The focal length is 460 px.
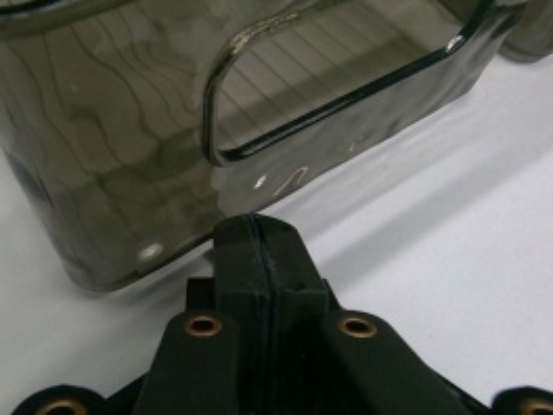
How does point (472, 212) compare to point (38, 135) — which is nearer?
point (38, 135)

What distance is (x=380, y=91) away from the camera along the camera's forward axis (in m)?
0.12

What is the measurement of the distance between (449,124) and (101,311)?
127mm

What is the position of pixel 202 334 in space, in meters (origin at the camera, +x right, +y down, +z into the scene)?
(-0.011, 0.019, 0.067)

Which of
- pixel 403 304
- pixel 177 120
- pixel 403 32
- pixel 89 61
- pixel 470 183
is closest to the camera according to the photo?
pixel 89 61

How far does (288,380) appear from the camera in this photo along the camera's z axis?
0.08 m

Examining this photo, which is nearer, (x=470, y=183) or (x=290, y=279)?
(x=290, y=279)

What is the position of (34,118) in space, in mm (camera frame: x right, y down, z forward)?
(-34, -12, 60)

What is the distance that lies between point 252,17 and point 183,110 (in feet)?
0.06

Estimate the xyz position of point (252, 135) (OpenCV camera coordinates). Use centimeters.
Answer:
(-0.8, -2.3, 14.6)

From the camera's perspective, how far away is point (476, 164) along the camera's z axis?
0.15m

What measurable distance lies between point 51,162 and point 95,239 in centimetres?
2.7

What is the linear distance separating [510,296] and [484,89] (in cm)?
8.1

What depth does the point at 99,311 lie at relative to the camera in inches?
4.35

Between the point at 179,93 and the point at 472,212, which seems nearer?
the point at 179,93

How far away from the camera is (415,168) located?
0.15m

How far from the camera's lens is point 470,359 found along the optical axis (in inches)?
4.68

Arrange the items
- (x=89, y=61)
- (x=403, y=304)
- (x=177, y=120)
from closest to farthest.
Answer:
(x=89, y=61), (x=177, y=120), (x=403, y=304)

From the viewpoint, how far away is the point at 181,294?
0.383 ft

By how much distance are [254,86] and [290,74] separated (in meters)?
0.01

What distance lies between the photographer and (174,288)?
4.61 inches

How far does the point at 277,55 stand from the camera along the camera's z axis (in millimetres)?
169

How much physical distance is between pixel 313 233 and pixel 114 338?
0.06 metres
